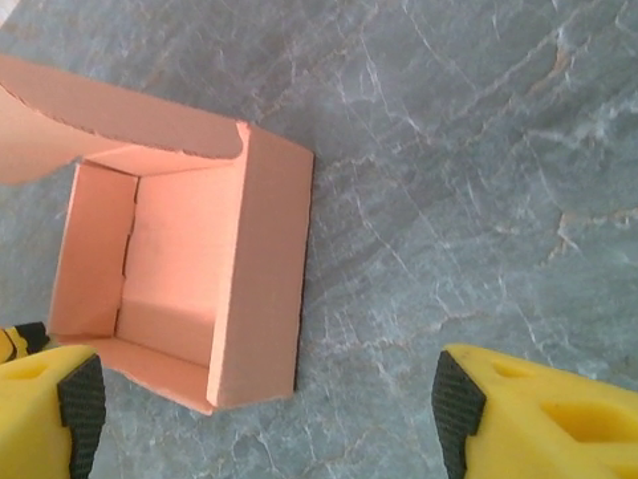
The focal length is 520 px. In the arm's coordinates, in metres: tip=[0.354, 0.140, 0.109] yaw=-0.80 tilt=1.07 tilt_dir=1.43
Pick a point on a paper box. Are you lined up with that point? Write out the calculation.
Paper box: pixel (182, 267)
Where the gripper would land if lowered vertically: (501, 358)
Error right in the picture ~ -0.160 m
Error up in the picture ~ 0.042 m
Picture right, in the arm's axes = (cos(yaw), sin(yaw)) = (cos(-0.80), sin(-0.80)) = (0.697, -0.717)
Picture up, in the arm's axes = (-sin(yaw), cos(yaw)) = (0.717, 0.697)
Move = error right * picture right + error up * picture up = -0.160 * (0.697, -0.717) + 0.042 * (0.717, 0.697) = (-0.081, 0.144) m
New position = tip + move = (0.354, 0.140) + (-0.081, 0.144) = (0.273, 0.284) m
Distance to move = sqrt((-0.081)**2 + 0.144**2) = 0.165 m
Lined up (within 0.02 m)? 0.165 >= 0.02, so no
